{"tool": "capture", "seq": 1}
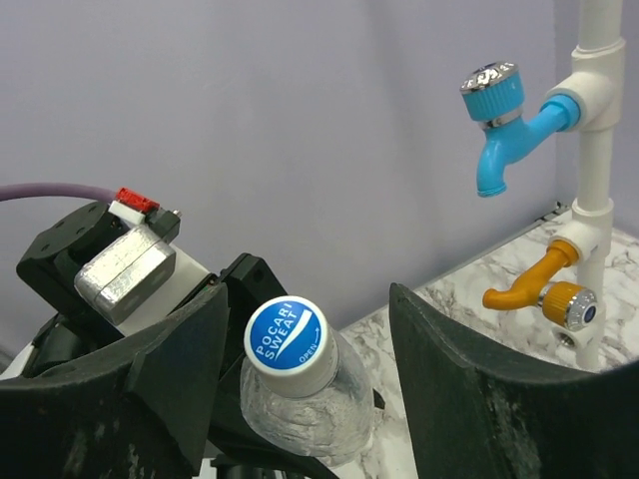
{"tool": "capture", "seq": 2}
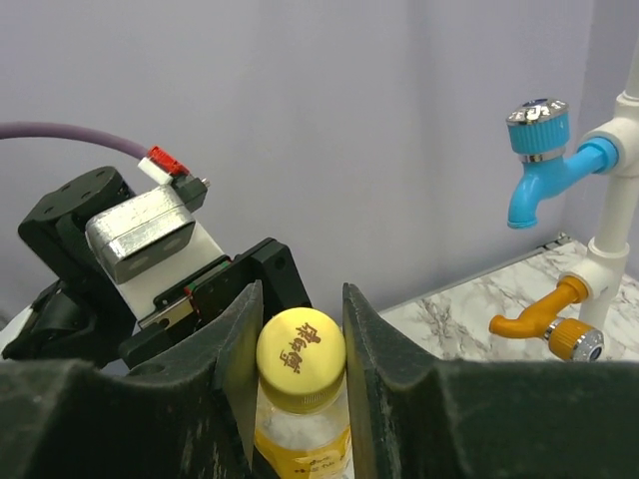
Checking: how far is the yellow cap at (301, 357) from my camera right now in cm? 11.8
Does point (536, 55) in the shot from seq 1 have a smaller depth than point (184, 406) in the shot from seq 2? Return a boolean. False
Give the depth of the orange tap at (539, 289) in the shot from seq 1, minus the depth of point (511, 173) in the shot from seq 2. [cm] -38.7
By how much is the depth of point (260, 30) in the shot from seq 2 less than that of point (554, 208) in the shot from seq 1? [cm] 38.3
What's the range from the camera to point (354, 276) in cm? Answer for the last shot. 76.6
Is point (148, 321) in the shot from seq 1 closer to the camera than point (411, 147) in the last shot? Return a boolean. True
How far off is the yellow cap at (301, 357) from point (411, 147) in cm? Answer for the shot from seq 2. 57.9
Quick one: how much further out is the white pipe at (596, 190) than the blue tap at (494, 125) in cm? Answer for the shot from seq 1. 8.4
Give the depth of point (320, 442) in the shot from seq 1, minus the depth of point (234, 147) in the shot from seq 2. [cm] -38.9
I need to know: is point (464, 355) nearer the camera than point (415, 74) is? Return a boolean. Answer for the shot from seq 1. True
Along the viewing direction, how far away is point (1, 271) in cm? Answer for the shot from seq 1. 53.9
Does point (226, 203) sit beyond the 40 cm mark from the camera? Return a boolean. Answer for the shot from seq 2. True
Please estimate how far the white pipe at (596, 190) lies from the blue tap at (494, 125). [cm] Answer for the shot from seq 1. 16.0
